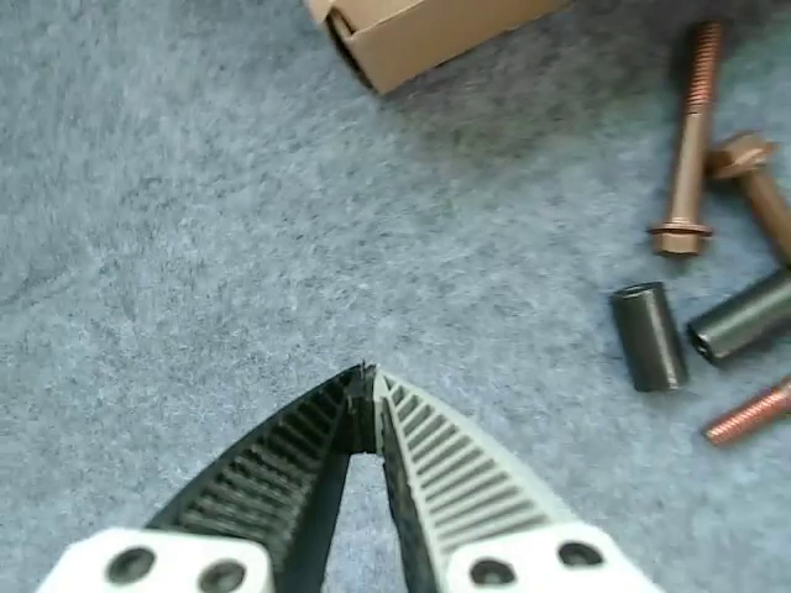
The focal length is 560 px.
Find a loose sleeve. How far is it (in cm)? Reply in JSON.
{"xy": [650, 335], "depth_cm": 17.9}
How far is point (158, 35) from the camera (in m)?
0.21
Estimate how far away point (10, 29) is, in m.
0.22
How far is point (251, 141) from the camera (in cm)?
20.8
